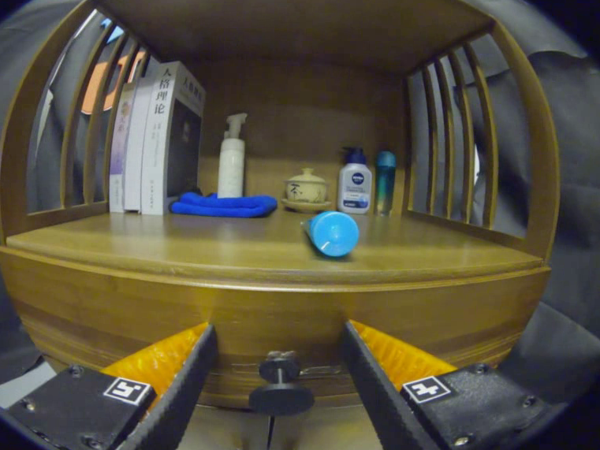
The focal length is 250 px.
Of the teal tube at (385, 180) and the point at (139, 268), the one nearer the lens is the point at (139, 268).
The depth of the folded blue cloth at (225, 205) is 34.3 cm.
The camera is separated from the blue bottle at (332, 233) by 16.6 cm.
